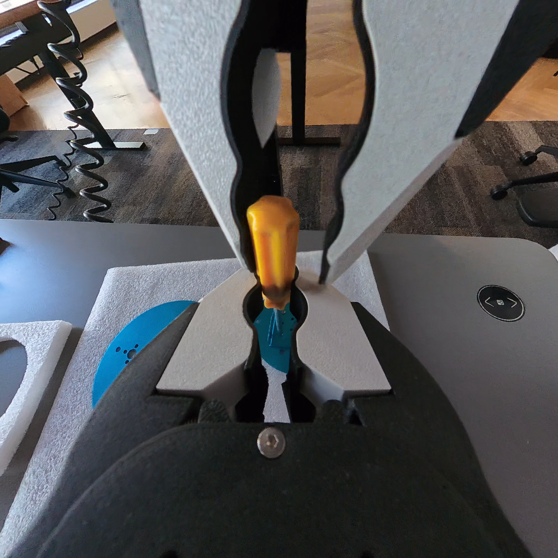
* **distance camera to the screwdriver at (x=273, y=250) (millimeters):** 82
* **the small blue plate at (x=273, y=341) or point (x=145, y=190) in front:** small blue plate at (x=273, y=341)
* **lens-to-point (x=84, y=371) distance (millimeters):** 202
* **depth to point (x=141, y=351) (millimeters):** 75
* **line length the small blue plate at (x=273, y=341) to the screwdriver at (x=273, y=250) (millimeters):** 132
